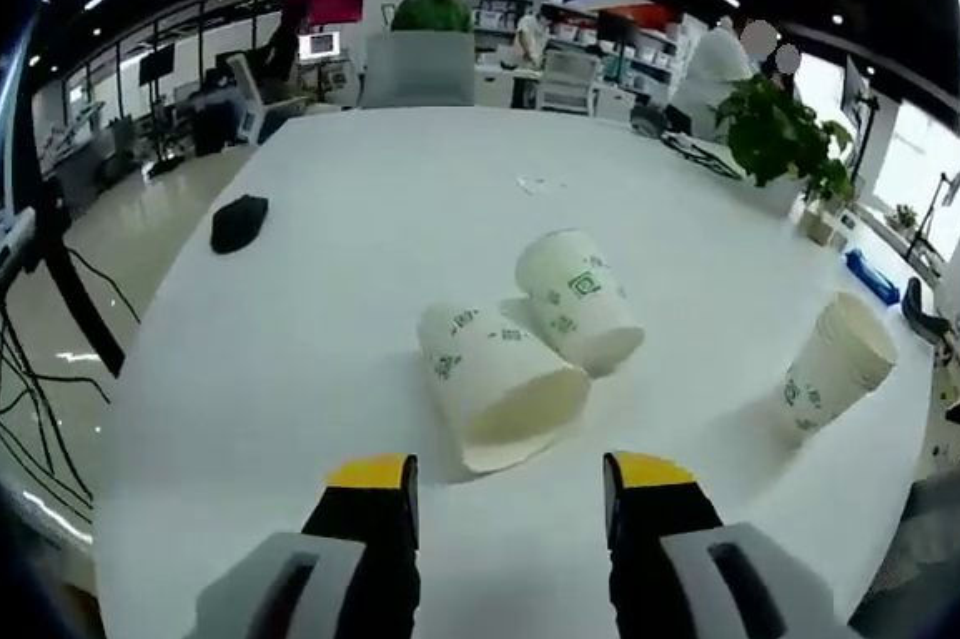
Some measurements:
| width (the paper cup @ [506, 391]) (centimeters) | 6 |
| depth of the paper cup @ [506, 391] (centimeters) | 14 |
